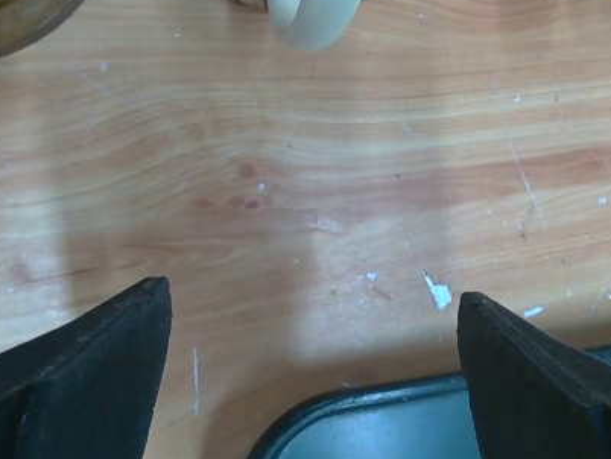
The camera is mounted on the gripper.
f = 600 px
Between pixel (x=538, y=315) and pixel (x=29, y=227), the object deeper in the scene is pixel (x=538, y=315).
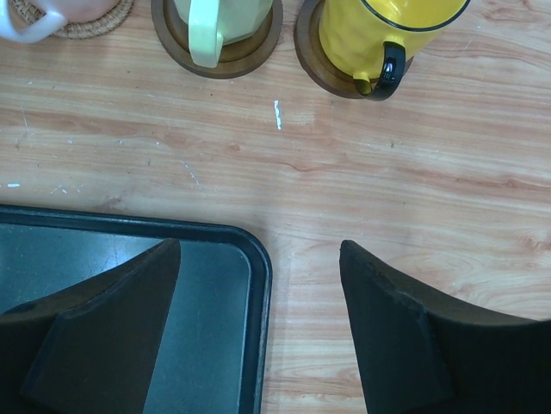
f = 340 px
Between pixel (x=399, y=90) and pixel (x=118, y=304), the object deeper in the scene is pixel (x=399, y=90).
